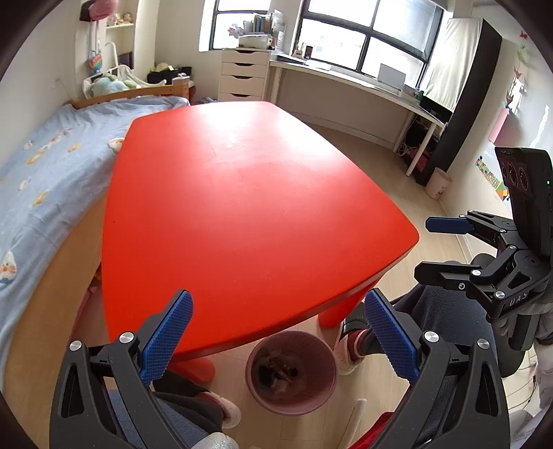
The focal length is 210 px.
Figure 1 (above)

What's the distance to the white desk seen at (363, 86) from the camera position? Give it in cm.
112.2 cm

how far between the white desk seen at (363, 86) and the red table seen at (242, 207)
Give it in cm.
141.4 cm

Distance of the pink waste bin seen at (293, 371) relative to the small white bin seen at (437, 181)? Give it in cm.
172.7 cm

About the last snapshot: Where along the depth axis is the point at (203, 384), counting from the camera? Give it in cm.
48.9 cm

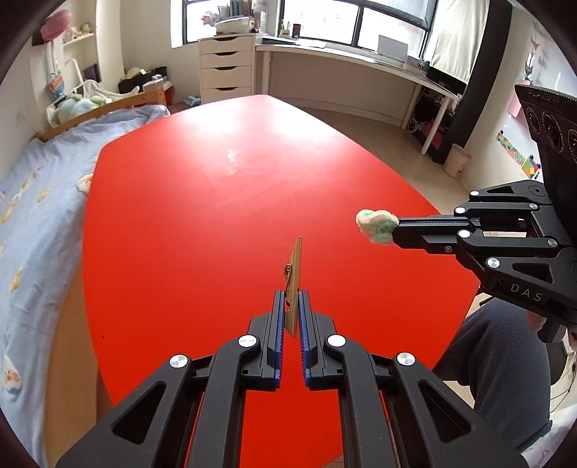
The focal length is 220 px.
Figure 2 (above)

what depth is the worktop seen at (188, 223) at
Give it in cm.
26.0 cm

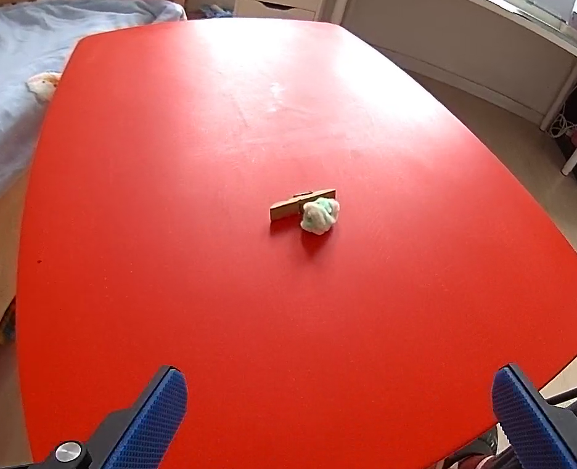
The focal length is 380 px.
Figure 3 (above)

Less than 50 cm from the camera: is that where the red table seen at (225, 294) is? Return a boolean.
true

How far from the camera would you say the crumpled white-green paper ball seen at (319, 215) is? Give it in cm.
28.3 cm

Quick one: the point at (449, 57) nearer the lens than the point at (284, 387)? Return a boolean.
false

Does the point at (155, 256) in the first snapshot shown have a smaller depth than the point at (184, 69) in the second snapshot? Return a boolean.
true

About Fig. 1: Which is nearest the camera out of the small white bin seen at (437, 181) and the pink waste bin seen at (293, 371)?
the pink waste bin

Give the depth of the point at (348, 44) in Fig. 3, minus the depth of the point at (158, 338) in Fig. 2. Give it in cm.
44.9 cm

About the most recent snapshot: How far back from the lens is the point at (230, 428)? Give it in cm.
18.8 cm

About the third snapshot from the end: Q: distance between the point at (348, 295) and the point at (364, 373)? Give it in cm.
54.5 cm

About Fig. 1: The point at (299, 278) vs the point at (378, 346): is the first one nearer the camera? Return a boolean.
true

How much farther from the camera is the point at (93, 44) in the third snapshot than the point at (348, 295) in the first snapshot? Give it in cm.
24.2 cm

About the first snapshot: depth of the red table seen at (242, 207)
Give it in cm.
31.7 cm

